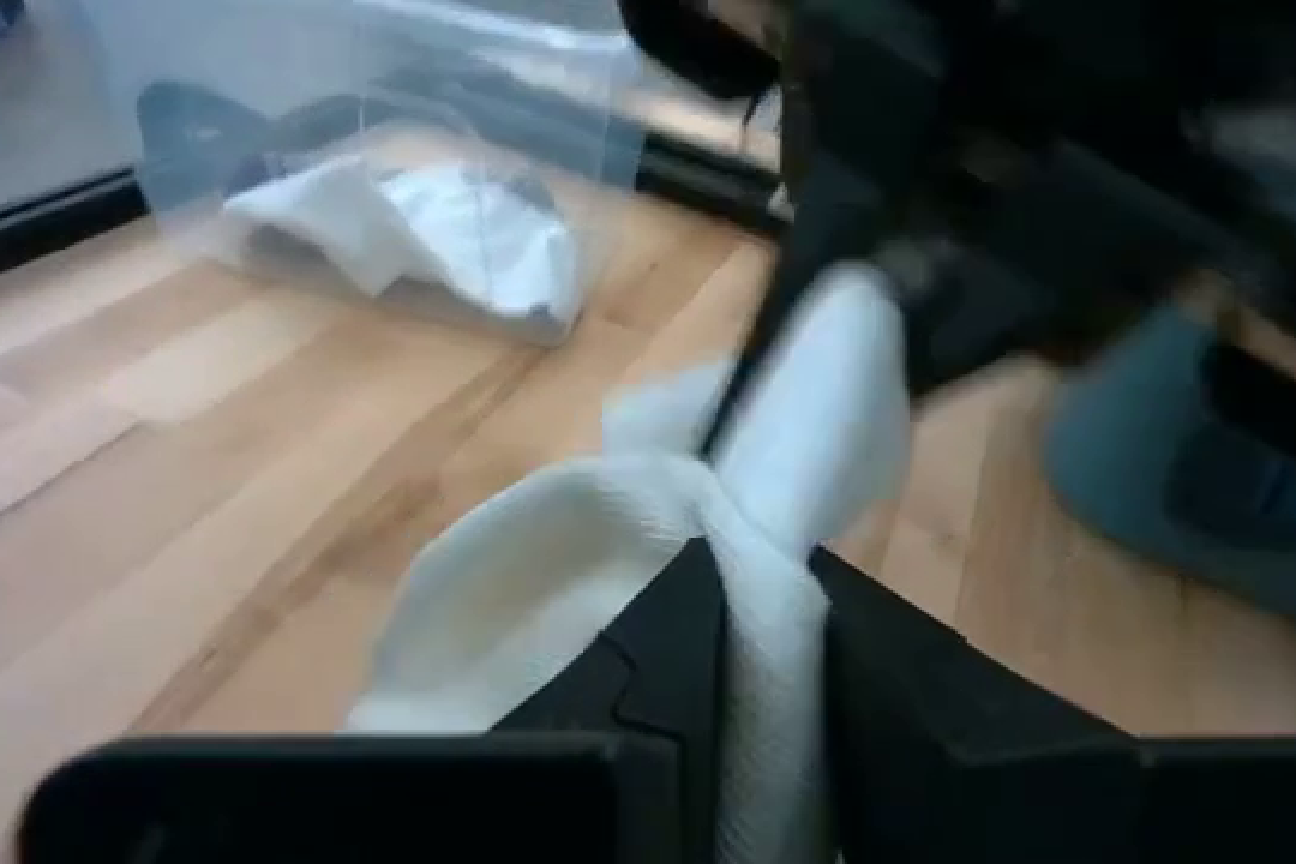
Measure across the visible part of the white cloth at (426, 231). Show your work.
Actual span ~ 15.4 cm
Endpoints: (253, 187), (576, 270)
Apparent span = sqrt((576 - 253)**2 + (270 - 187)**2) = 333 px
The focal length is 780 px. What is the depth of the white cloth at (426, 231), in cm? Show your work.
Depth = focal length * actual span / apparent span = 780 * 15.4 / 333 = 36.1 cm
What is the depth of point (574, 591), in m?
0.116
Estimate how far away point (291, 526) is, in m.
0.283
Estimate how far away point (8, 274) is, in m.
0.354
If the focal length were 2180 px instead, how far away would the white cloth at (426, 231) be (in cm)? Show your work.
Depth = focal length * actual span / apparent span = 2180 * 15.4 / 333 = 100.8 cm
